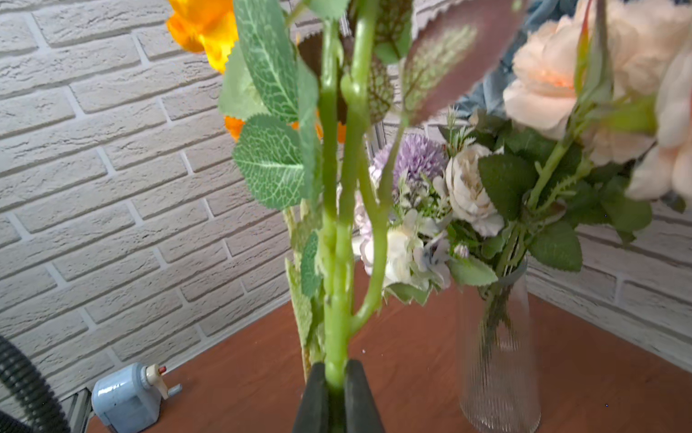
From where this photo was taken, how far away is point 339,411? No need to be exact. 8cm.
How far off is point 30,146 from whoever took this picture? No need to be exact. 45cm.
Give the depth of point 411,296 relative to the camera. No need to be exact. 23cm.
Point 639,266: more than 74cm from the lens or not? No.
